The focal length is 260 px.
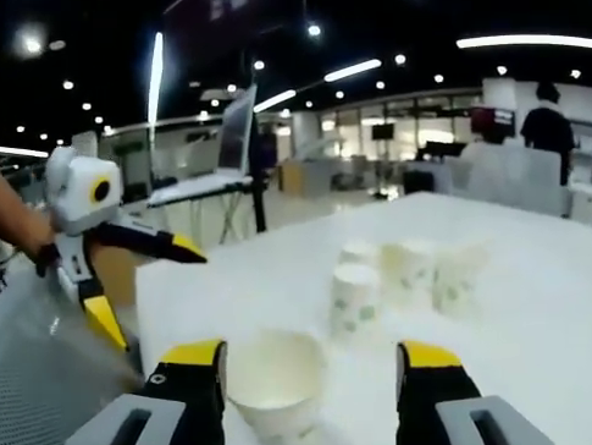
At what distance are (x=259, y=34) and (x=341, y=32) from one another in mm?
3498

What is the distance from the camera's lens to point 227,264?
520mm

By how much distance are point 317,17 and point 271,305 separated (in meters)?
3.649

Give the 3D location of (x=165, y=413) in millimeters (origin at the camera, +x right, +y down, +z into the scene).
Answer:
(-38, 53, 51)

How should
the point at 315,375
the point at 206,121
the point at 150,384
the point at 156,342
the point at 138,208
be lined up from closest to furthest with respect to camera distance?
the point at 150,384 → the point at 315,375 → the point at 156,342 → the point at 138,208 → the point at 206,121

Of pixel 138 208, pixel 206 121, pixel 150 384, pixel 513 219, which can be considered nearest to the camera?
pixel 150 384

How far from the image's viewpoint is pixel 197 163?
5618mm

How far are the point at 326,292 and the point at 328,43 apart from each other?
14.017 ft

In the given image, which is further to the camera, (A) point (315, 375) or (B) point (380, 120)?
(B) point (380, 120)

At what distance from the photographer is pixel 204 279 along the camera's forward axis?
18.10 inches

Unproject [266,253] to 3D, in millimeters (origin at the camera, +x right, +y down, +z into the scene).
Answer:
(-65, 68, 565)

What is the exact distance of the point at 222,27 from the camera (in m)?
0.562

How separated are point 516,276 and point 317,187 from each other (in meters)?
5.113

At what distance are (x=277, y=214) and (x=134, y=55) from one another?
3.521 m

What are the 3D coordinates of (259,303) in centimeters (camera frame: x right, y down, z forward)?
(-5.5, 12.1, 36.9)

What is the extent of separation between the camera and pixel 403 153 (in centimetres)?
512.9

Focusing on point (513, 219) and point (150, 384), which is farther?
point (513, 219)

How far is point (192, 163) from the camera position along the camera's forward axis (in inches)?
219.99

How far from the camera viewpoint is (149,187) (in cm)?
552.7

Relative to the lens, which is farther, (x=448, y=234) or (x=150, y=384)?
(x=448, y=234)

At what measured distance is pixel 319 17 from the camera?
263.0cm

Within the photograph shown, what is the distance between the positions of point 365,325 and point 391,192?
4.944m

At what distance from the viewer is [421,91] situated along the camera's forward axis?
468.9 cm
